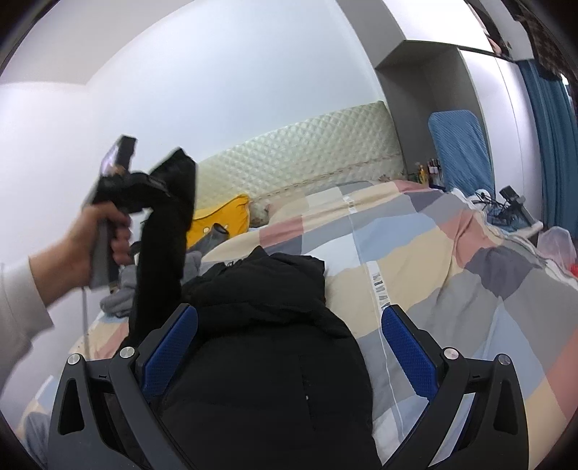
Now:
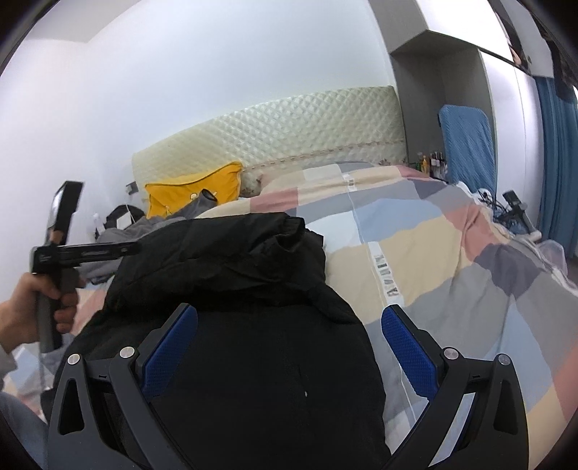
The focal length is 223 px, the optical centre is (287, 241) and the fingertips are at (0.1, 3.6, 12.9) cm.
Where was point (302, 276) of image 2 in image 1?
[305, 299]
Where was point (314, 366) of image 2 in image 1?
[314, 375]
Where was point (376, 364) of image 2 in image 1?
[366, 371]
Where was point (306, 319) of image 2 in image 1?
[309, 337]
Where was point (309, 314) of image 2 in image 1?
[311, 331]
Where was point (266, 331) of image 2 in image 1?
[274, 348]
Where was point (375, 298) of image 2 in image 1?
[370, 314]
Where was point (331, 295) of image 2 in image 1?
[330, 315]
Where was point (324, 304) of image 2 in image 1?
[324, 323]
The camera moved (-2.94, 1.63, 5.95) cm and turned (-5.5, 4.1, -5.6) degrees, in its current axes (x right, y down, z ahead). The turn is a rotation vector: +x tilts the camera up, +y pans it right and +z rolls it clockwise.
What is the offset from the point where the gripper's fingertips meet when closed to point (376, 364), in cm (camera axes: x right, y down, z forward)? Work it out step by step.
Same point in image 1: (366, 371)
Lens distortion: too large to triangulate
Estimated depth ~ 20.4 cm
Right of the camera ~ 9.9 cm
Down from the camera ~ 13.7 cm
Offset = (right, down, depth) - fingertips = (9.9, 13.7, 20.4) - (0.1, 3.6, 12.9) = (9.8, 10.1, 7.5) cm
Between the fingers? no
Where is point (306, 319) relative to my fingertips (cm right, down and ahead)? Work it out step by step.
Same point in image 1: (309, 337)
Lens distortion: small
With the camera's turn undone = (309, 337) rotated by (5.5, -4.1, 5.6) degrees = (284, 313)
Disparity in x = 284 - 306 = -22 px
Pixels from centre = 284 - 287 = -3 px
Depth = (focal length * move right - pixels from centre * move ahead) / disparity = (223 * (-2.94) - (-3) * 5.95) / (-22) = (-655.62 - (-17.85)) / (-22) = -637.77 / (-22) = 29.0 cm
Right of the camera ~ 2.6 cm
Down from the camera ~ 10.7 cm
Offset = (right, down, depth) - fingertips = (2.6, 10.7, 29.0) - (0.1, 3.6, 12.9) = (2.5, 7.1, 16.1) cm
Between the fingers? no
